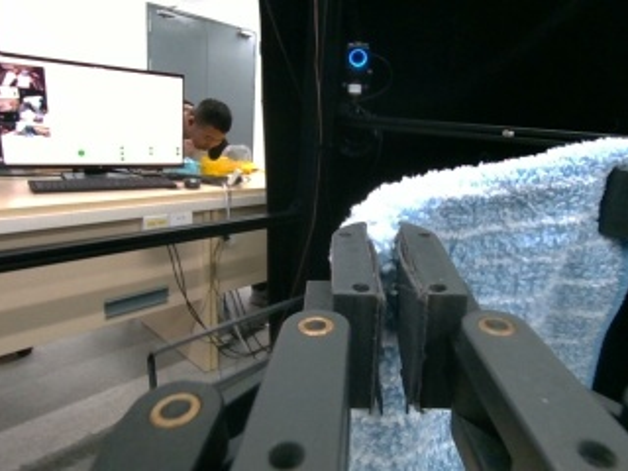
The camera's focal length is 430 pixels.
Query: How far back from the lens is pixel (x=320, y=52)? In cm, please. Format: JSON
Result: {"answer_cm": 129.8}
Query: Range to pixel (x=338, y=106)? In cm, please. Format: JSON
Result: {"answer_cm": 140.6}
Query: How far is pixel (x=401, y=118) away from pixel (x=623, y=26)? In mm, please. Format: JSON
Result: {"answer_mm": 574}
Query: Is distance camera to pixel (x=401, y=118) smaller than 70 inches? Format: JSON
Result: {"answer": true}
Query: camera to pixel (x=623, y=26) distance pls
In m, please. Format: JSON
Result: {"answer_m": 0.887}
